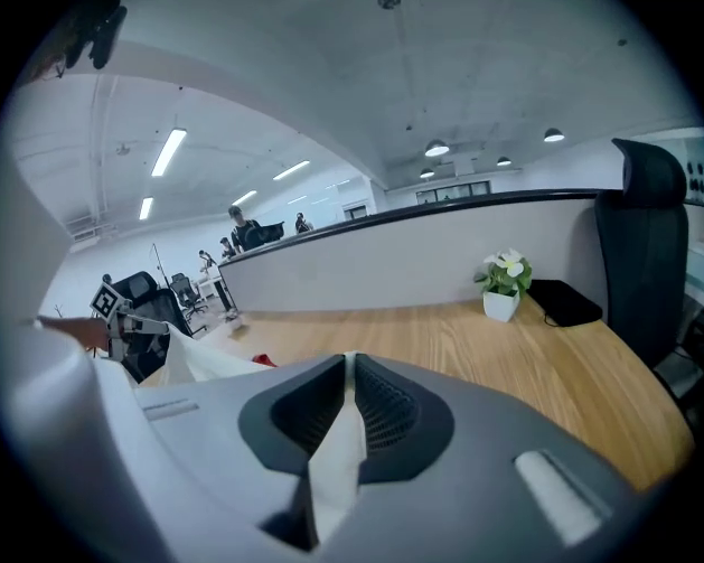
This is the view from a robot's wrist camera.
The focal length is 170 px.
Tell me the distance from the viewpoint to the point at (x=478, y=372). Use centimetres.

The z-distance from the camera to the point at (x=478, y=372) is 21.3 cm.

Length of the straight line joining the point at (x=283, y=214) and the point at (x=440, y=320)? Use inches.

As the crow flies, the point at (x=283, y=214) to the point at (x=440, y=320) is 227.3 in.

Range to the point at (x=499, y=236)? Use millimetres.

Relative to the camera, the point at (x=499, y=236) sits at a depth of 312 mm.

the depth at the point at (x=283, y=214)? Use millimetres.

The camera sees the point at (x=283, y=214) at a depth of 5075 mm.

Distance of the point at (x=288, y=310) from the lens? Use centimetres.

The camera is separated from the point at (x=288, y=310) by 62.1 cm.

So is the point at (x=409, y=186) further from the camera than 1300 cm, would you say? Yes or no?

no

